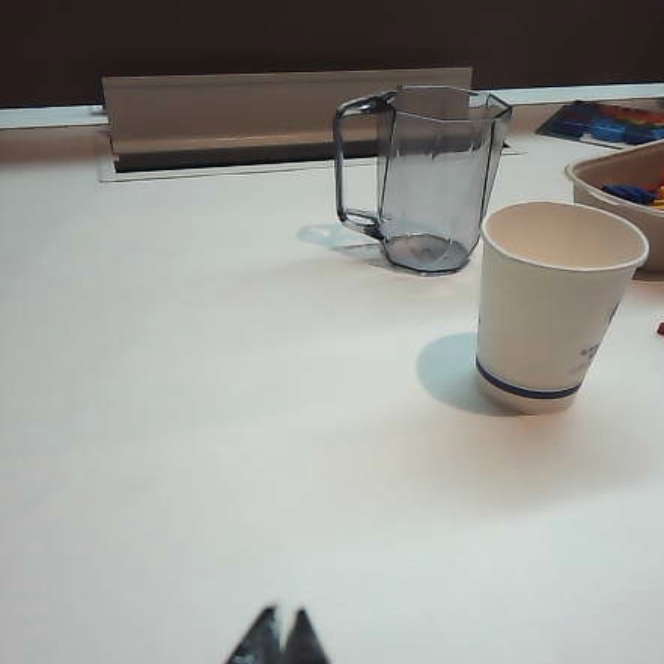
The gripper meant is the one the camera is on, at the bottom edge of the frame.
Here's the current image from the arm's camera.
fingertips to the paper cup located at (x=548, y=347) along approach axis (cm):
21.0
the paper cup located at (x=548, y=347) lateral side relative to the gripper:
right
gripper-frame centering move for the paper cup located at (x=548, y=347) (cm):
9.8 right and 6.4 down
